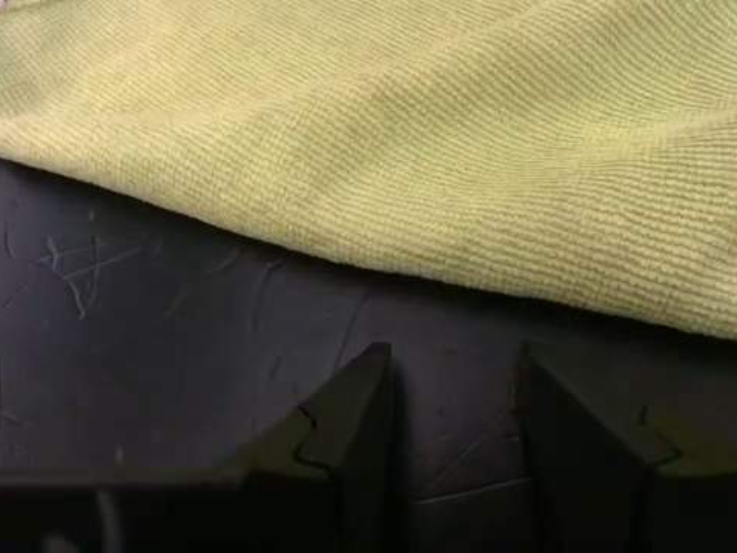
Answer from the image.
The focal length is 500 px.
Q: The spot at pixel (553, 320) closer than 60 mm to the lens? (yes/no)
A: No
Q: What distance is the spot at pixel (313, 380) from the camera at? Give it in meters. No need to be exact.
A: 0.12 m
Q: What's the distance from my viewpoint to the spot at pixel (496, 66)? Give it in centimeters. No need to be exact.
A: 13 cm
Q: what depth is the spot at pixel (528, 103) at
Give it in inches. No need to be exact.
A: 5 in
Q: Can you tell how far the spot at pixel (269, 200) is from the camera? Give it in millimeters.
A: 123 mm
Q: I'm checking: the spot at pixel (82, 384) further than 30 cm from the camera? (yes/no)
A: No
